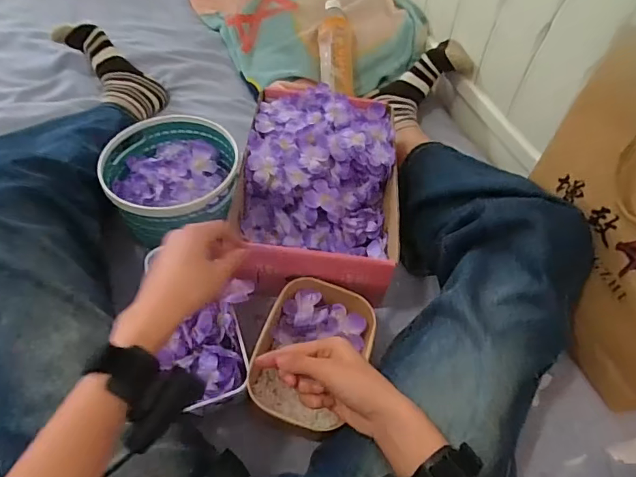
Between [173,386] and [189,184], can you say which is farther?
[189,184]

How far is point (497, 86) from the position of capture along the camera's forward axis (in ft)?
2.450

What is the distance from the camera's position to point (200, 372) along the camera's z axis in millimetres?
501

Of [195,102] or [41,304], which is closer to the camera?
[41,304]

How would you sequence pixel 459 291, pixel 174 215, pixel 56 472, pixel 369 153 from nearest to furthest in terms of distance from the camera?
1. pixel 56 472
2. pixel 459 291
3. pixel 174 215
4. pixel 369 153

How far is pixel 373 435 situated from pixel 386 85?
2.176 feet

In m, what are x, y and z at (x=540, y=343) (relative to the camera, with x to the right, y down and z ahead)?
(0.228, 0.108, 0.472)

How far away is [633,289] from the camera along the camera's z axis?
0.493 metres

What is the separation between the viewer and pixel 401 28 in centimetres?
88.3

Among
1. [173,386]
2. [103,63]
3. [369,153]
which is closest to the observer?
[173,386]

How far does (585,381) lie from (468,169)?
31.2 cm

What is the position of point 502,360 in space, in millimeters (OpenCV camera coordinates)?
(179, 119, 449)

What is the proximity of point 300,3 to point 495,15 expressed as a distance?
395mm

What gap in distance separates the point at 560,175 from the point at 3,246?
1.995ft

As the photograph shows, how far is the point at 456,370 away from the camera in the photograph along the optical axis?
1.505 ft

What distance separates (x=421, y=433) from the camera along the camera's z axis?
0.393 metres

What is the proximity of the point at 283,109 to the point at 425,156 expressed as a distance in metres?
0.230

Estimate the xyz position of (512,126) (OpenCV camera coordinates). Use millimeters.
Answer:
(314, -181, 746)

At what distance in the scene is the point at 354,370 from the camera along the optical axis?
0.429 metres

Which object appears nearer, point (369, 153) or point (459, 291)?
point (459, 291)

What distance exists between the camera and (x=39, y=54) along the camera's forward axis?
2.890 ft

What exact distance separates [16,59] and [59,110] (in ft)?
0.622

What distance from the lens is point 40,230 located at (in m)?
0.486
